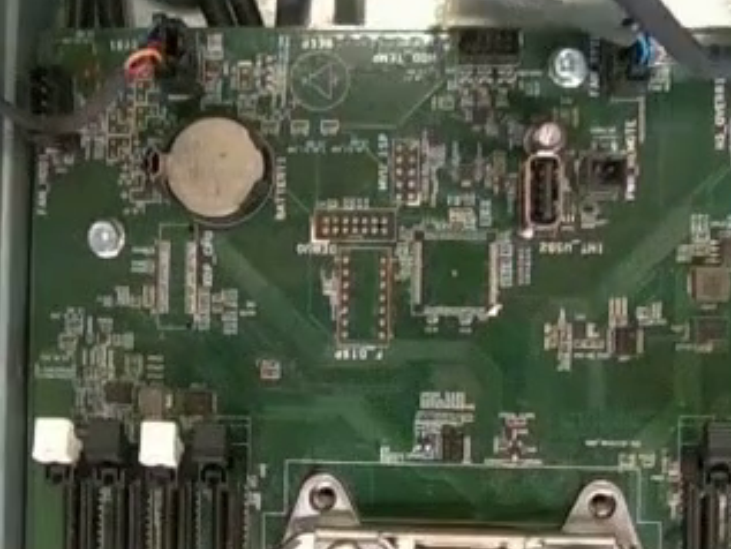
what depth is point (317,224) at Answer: 18.8 centimetres
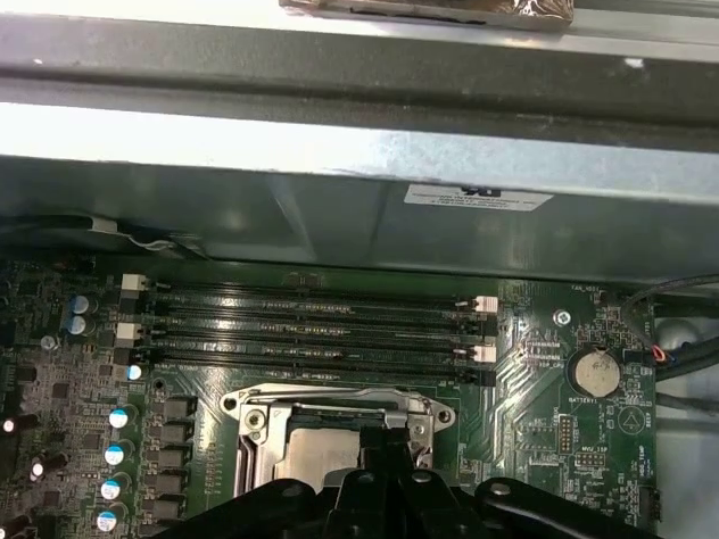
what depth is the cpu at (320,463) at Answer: 18.6 centimetres
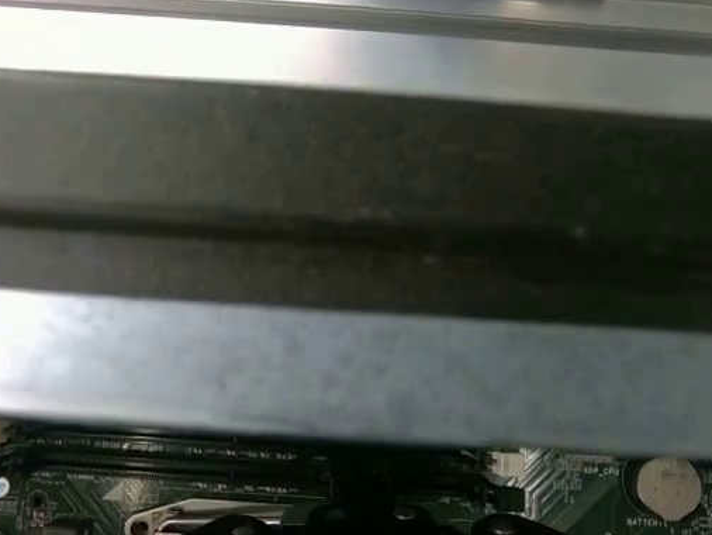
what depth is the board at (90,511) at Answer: 16.4 centimetres
